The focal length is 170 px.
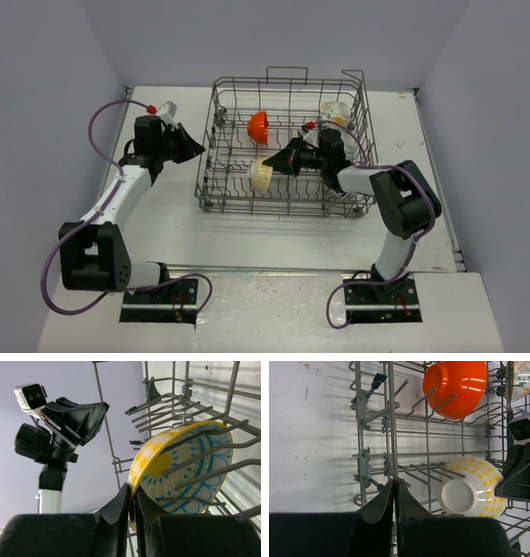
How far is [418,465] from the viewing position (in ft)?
1.124

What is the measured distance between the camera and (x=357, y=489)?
0.286 m

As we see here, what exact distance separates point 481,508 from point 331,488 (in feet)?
0.762

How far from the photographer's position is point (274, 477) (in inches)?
8.94

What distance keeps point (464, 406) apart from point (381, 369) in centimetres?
15.6

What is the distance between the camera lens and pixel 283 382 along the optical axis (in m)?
0.232

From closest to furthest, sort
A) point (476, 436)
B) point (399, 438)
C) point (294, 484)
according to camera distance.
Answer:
1. point (294, 484)
2. point (399, 438)
3. point (476, 436)

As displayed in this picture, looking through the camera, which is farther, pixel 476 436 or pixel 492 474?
pixel 476 436

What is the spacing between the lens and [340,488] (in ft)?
0.891

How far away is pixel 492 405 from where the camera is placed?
1.499ft

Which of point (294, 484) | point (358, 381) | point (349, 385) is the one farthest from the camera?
point (349, 385)

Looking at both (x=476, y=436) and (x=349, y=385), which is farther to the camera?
(x=476, y=436)

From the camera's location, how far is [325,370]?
25.9 centimetres

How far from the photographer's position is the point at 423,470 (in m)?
0.337

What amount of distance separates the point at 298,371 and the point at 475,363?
0.249 metres

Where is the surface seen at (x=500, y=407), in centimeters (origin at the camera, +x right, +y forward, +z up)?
(27.1, 44.9, 13.9)

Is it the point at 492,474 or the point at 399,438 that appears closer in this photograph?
the point at 492,474

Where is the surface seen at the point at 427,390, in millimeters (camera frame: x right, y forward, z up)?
(45, 278, 112)

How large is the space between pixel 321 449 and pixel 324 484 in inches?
2.10

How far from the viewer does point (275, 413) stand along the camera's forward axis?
22.8cm

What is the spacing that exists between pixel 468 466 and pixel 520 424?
0.143 metres

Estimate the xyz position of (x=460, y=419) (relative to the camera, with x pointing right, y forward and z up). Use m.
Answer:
(0.137, 0.379, 0.087)

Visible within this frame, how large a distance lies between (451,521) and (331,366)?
0.297 meters
